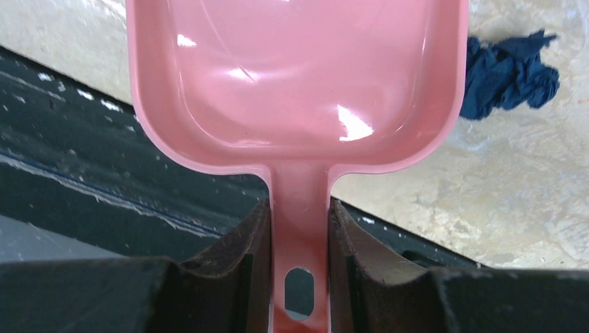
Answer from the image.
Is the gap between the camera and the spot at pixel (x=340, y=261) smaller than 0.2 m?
Yes
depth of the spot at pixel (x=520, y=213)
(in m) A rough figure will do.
0.23 m
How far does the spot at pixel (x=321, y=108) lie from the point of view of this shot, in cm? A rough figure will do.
15 cm
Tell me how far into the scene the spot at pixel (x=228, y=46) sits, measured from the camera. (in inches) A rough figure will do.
6 in
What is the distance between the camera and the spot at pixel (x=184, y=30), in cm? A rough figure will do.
15 cm
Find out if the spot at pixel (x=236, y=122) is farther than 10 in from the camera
No
